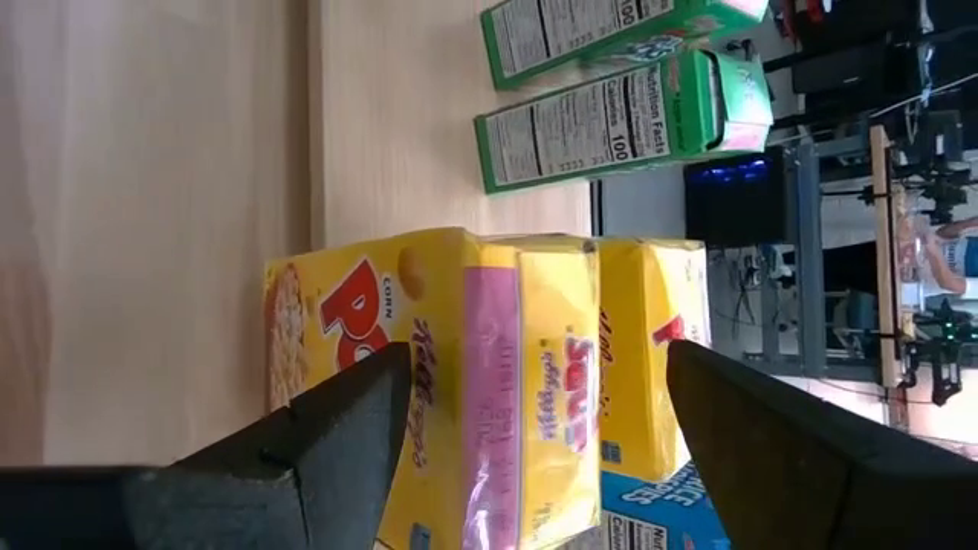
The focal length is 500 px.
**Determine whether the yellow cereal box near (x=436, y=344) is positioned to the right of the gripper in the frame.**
nope

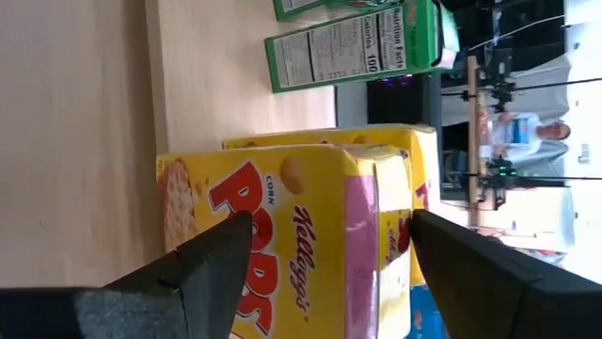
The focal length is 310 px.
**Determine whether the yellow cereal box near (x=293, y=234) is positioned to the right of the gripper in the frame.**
nope

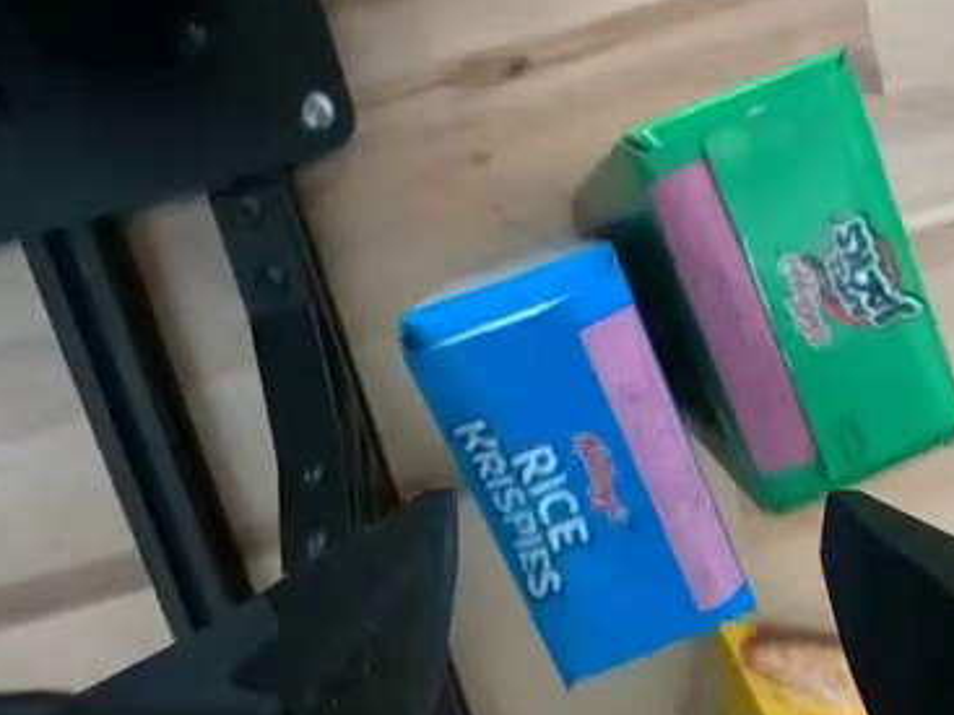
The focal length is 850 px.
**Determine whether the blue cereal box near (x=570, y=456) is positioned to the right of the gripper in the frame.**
nope

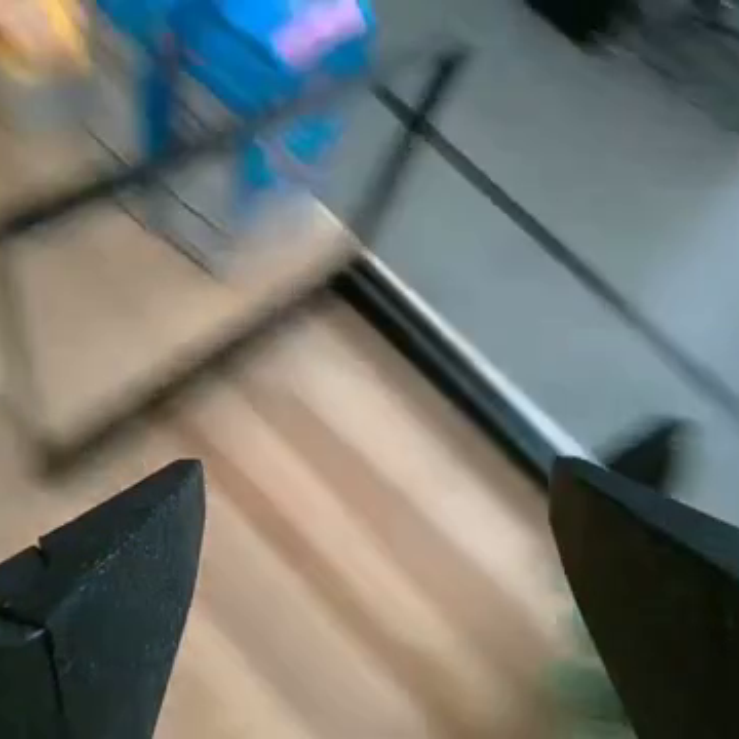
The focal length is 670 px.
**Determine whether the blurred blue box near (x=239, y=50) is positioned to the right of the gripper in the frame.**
nope

